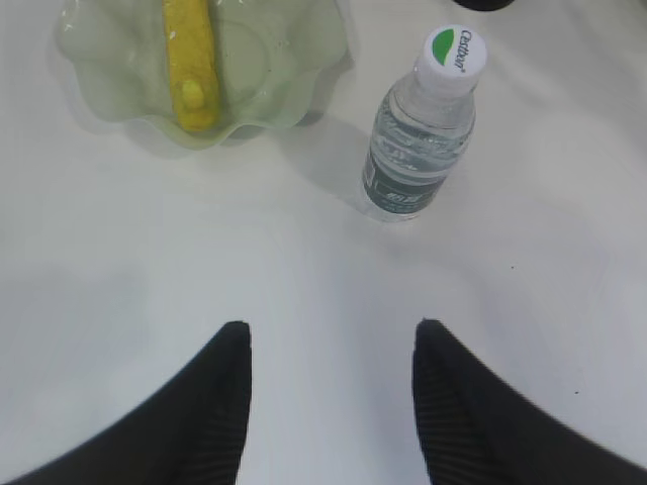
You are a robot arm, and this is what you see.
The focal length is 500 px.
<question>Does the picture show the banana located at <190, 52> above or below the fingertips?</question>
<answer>above</answer>
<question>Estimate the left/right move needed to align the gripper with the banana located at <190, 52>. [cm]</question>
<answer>left by 11.1 cm</answer>
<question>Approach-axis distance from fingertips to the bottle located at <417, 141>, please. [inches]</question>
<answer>7.2 in</answer>
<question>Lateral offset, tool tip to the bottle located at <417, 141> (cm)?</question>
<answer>right by 4.9 cm</answer>
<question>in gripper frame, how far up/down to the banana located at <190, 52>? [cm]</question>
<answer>up by 5.9 cm</answer>
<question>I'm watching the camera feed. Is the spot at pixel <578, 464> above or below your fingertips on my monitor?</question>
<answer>below</answer>
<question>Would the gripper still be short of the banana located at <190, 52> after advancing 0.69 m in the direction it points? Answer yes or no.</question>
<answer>no</answer>
